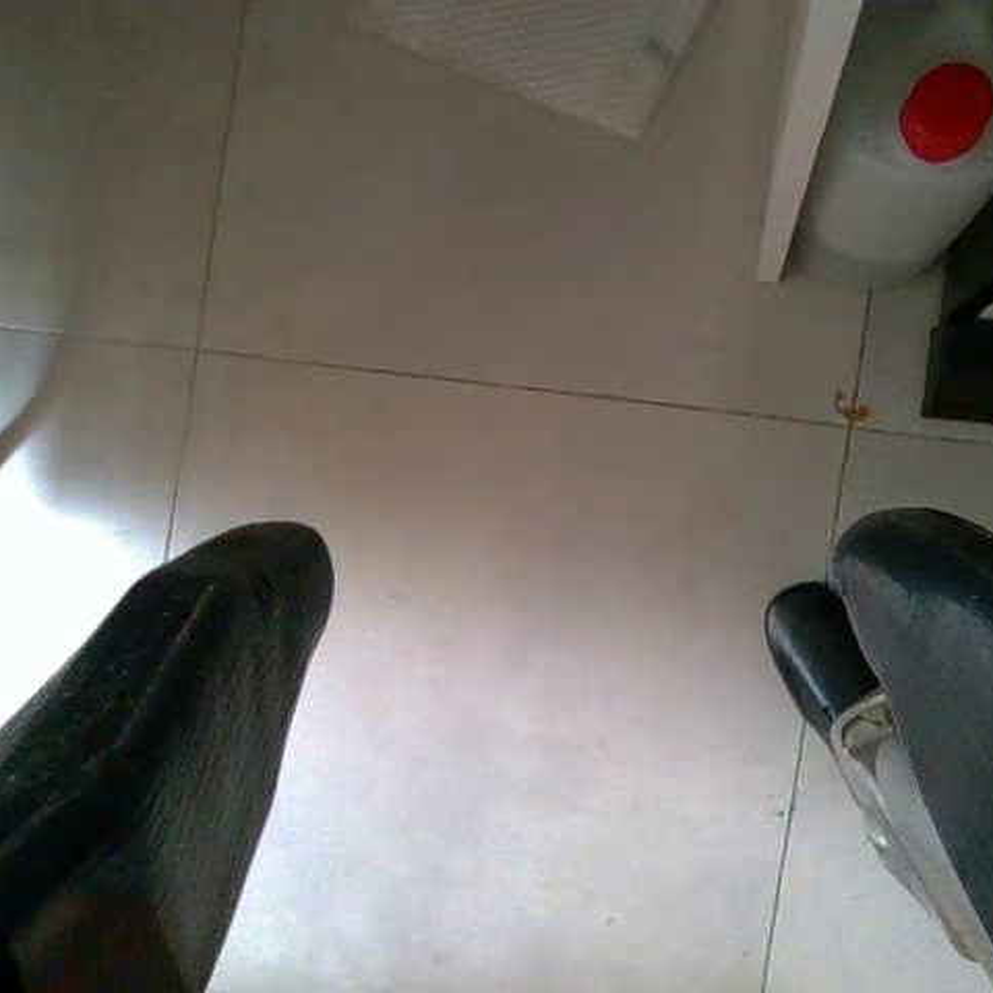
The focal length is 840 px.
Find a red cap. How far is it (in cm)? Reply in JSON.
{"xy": [942, 114], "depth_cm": 40.3}
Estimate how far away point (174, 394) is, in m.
0.69
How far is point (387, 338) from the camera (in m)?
0.66
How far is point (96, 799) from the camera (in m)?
0.06
